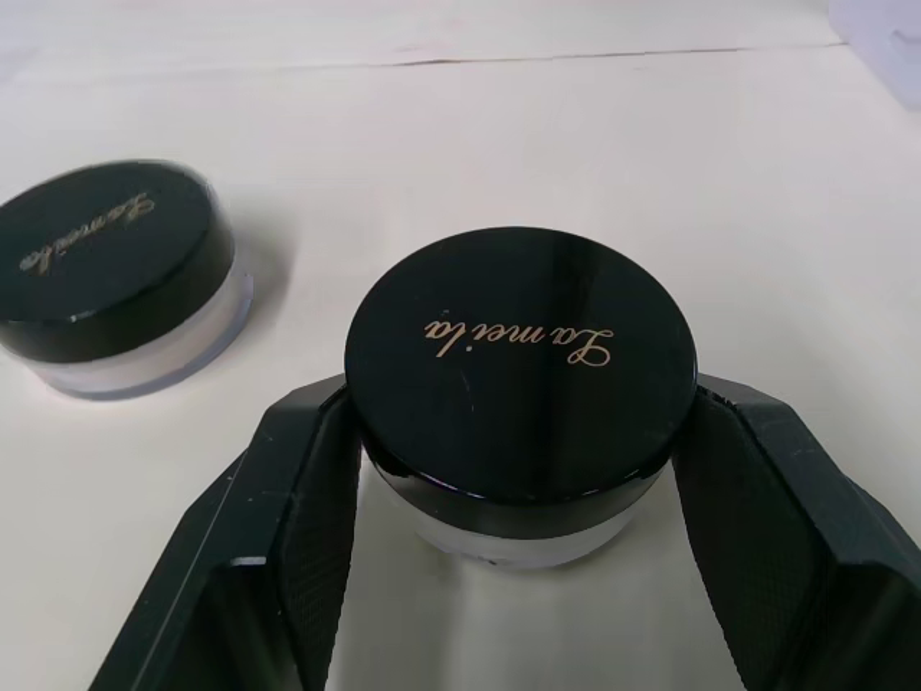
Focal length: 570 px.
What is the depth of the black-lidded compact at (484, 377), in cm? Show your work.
Real size ~ 4.9 cm
Edge pixels: (357, 314), (661, 466)
Size in the image = sqrt((661 - 357)**2 + (466 - 314)**2) = 340 px
Depth = focal length * real size / size in the image = 570 * 4.9 / 340 = 8.2 cm
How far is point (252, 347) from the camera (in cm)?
13.2
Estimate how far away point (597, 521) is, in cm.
7.8
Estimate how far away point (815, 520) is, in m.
0.06
